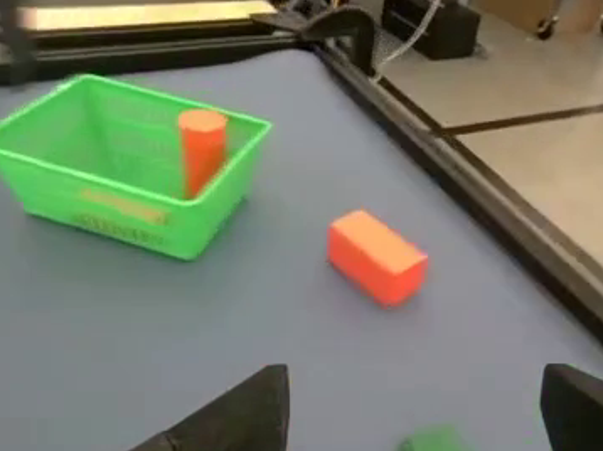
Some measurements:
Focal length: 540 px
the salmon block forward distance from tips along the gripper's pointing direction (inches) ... 8.7
